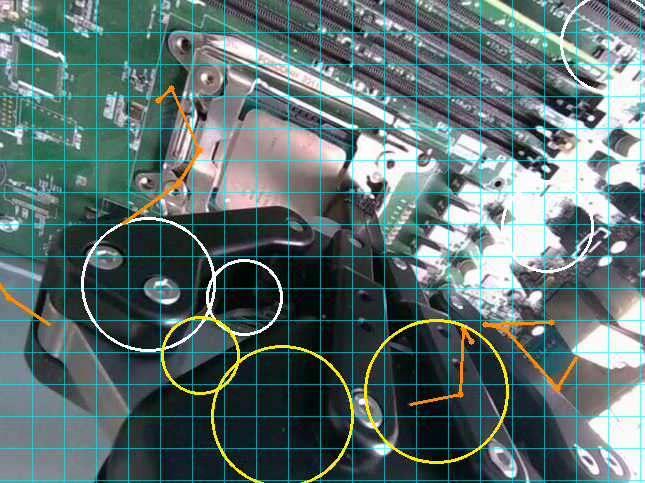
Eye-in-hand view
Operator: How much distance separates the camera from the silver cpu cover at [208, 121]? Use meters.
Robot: About 0.140 meters.
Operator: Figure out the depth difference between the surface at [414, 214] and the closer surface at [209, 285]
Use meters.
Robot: About 0.068 meters.
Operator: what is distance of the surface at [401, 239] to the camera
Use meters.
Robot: About 0.170 meters.
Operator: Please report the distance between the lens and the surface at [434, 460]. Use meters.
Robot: About 0.069 meters.
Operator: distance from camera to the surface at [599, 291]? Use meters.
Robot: About 0.169 meters.
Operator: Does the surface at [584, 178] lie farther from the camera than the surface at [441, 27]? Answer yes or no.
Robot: Yes.
